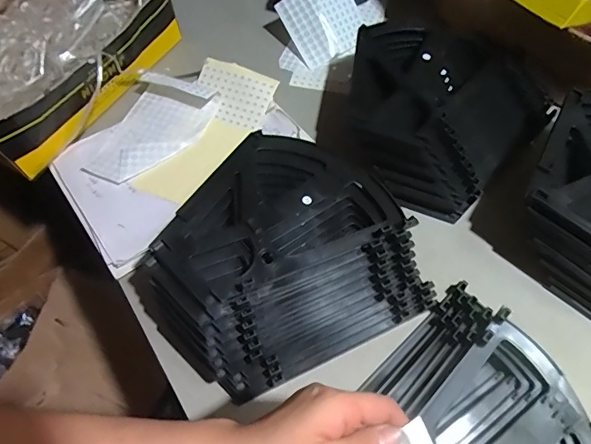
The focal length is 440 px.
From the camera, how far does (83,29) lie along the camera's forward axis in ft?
2.025

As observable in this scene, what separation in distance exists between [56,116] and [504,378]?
0.642 meters

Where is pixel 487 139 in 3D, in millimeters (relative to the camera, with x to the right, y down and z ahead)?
(263, -113, 596)

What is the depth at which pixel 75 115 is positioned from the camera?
615 mm

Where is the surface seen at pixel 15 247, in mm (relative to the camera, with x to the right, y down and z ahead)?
(-583, 53, 908)

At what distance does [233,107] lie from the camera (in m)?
0.655

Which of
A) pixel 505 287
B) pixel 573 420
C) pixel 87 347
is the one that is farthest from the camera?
pixel 87 347

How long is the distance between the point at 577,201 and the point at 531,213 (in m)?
0.055

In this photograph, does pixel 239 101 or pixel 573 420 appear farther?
pixel 239 101

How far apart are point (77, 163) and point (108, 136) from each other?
5.8 cm

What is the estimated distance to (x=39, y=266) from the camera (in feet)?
3.199

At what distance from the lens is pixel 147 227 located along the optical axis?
569mm

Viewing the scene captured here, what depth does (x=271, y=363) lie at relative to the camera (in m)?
0.458

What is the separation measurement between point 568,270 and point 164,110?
0.580 m

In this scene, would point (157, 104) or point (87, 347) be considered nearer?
point (157, 104)

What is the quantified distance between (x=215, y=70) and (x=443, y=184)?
0.380 metres

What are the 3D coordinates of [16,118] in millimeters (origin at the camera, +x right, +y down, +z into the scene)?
(-352, -130, 549)

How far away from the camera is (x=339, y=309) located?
0.492 m

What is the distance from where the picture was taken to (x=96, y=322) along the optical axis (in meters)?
1.004

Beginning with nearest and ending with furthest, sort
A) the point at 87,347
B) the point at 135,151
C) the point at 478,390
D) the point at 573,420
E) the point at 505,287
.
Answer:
the point at 573,420, the point at 478,390, the point at 505,287, the point at 135,151, the point at 87,347

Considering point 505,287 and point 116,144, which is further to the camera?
point 116,144

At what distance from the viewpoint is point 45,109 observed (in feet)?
1.876

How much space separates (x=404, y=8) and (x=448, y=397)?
639mm
